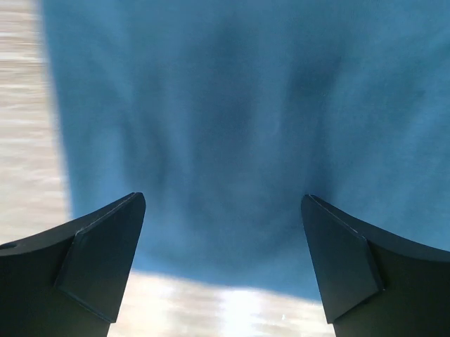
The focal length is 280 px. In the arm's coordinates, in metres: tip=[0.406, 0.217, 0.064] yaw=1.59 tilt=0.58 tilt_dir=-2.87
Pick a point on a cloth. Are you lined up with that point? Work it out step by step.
Cloth: pixel (228, 109)
Where the gripper would land: (229, 181)
Error right in the picture ≈ 0.000 m
Error up in the picture ≈ 0.046 m
Picture right, in the arm's axes = (cos(yaw), sin(yaw)) = (cos(1.59), sin(1.59)) = (-0.019, 1.000)
Picture up, in the arm's axes = (-sin(yaw), cos(yaw)) = (-1.000, -0.019)
Move = error right × picture right + error up × picture up = 0.000 × (-0.019, 1.000) + 0.046 × (-1.000, -0.019) = (-0.046, -0.001) m
New position = tip + move = (0.406, 0.217) + (-0.046, -0.001) = (0.360, 0.216) m
Length of the move = √((-0.046)² + (-0.001)²) = 0.046 m
Lined up (within 0.02 m)? 0.046 ≥ 0.02, so no
